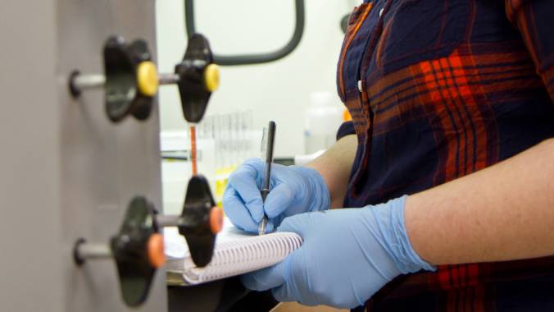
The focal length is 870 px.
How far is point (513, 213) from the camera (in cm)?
119.3
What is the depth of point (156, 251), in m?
0.862
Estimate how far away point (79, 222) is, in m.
0.887
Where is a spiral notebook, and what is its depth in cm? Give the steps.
Position in the image: (226, 254)
Opposite edges: (165, 265), (300, 244)
Size in pixels = sqrt((300 - 165)^2 + (265 - 244)^2) = 137 px
Actual size: about 18.0 cm
Distance from the camera = focal length * actual size / size in pixels = 870 * 18.0 / 137 = 114.3 cm
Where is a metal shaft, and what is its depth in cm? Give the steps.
Position in the image: (93, 251)
Opposite edges: (75, 250), (111, 251)
Size in pixels = sqrt((111 - 75)^2 + (251 - 250)^2) = 36 px
Actual size: about 3.6 cm
Distance from the camera = focal length * actual size / size in pixels = 870 * 3.6 / 36 = 87.0 cm
